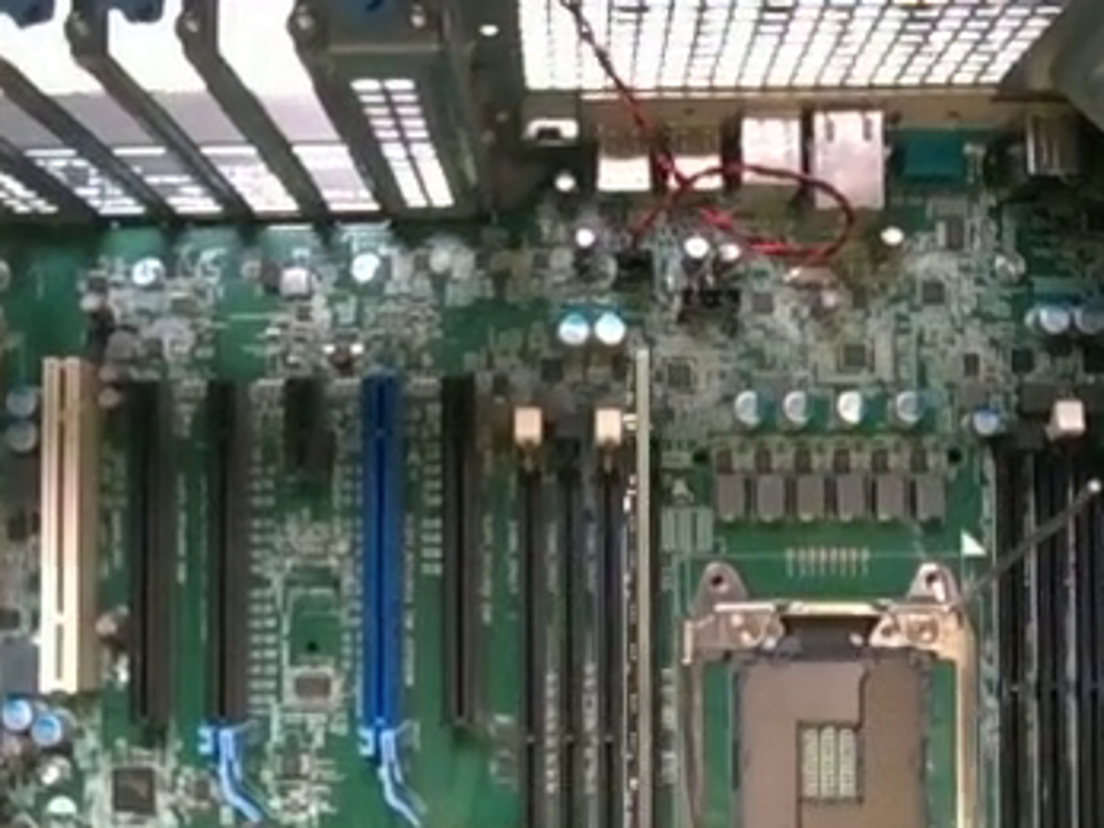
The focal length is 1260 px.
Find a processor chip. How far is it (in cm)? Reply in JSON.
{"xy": [835, 810], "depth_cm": 32.6}
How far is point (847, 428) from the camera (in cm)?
32.9
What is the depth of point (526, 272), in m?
0.334
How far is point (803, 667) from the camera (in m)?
0.327
